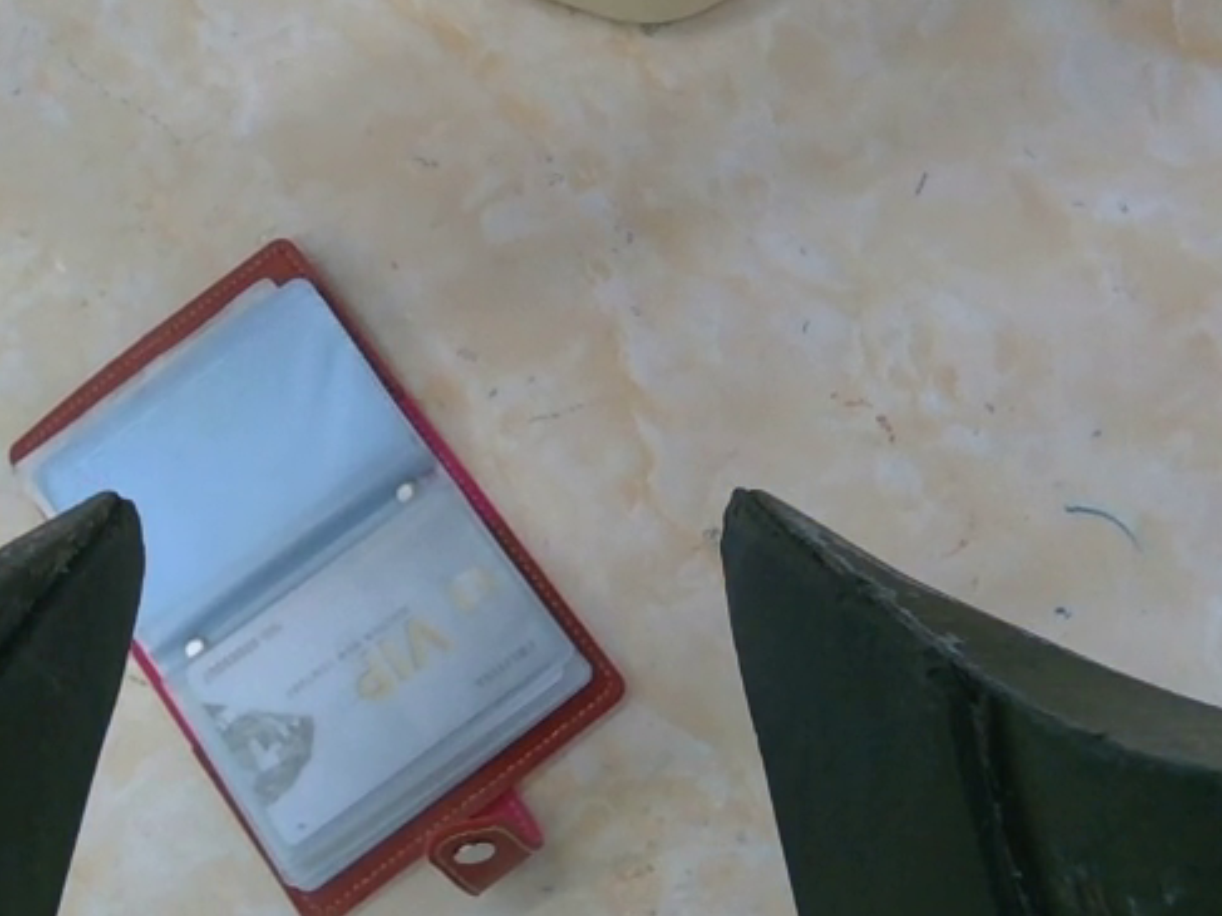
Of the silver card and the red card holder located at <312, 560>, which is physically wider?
The red card holder
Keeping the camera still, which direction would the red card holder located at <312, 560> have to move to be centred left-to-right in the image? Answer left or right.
Right
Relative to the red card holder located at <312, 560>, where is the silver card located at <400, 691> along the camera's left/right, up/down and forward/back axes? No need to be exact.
Right by 2 centimeters, down by 3 centimeters and back by 1 centimeter
